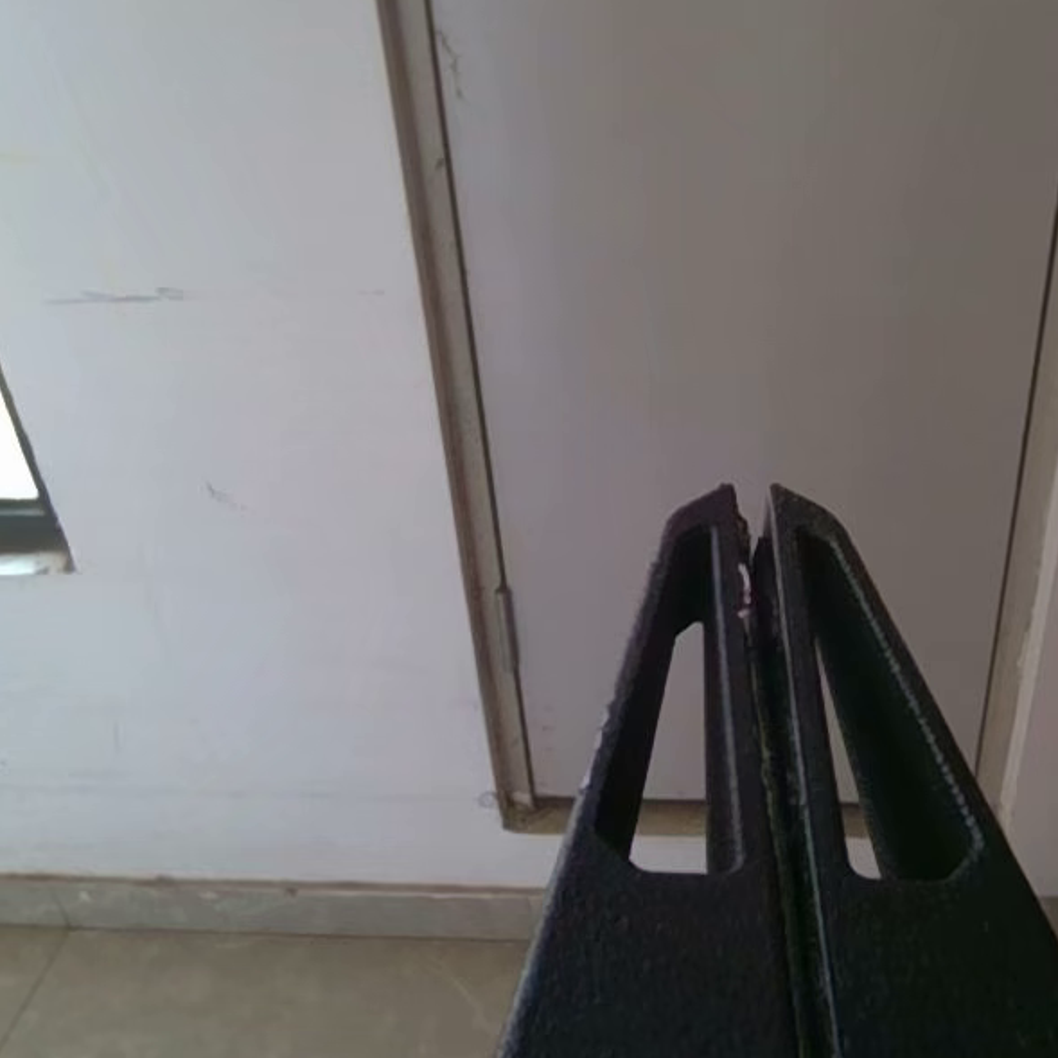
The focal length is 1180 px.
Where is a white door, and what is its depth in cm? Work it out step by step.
Position in the image: (753, 272)
Edge pixels: (475, 354), (1033, 354)
Apparent size = 1033 - 475 = 558 px
Actual size ~ 50.5 cm
Distance from the camera = focal length * actual size / apparent size = 1180 * 50.5 / 558 = 106.8 cm
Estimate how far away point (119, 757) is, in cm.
138.3
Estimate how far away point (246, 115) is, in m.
0.954
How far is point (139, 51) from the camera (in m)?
0.933
